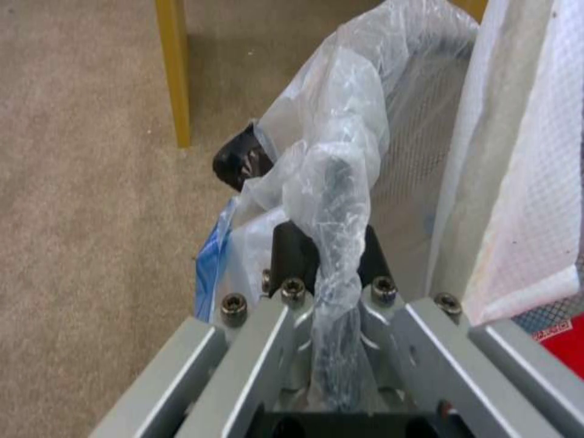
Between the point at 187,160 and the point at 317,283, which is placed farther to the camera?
the point at 187,160

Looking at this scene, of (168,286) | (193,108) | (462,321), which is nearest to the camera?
(462,321)

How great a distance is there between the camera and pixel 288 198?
0.126m

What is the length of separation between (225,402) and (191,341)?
20 millimetres

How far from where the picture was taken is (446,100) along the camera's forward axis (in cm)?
15.5

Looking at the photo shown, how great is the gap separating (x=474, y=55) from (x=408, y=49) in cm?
2.8

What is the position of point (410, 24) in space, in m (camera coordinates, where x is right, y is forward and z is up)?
(0.054, 0.135, 0.066)

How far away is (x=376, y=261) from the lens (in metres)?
0.111

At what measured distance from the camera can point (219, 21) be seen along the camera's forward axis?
0.914m

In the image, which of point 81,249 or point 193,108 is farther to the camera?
point 193,108

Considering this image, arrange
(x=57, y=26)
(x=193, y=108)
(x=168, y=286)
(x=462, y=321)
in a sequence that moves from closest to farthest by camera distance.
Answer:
1. (x=462, y=321)
2. (x=168, y=286)
3. (x=193, y=108)
4. (x=57, y=26)

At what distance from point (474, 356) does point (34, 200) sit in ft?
2.129

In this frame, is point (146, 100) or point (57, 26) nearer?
point (146, 100)

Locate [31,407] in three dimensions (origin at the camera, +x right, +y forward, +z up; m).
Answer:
(-0.301, 0.343, -0.165)

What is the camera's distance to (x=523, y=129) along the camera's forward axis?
117 millimetres

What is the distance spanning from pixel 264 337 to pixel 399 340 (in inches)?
1.60

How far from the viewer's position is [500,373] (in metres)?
0.068

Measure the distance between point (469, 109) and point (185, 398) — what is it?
0.137 metres

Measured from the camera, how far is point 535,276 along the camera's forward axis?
13.1cm

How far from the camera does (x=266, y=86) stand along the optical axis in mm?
743

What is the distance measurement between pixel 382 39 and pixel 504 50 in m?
0.047

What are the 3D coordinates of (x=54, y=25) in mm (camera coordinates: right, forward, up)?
(-654, 820, 398)

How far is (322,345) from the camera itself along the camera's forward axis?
0.096 metres
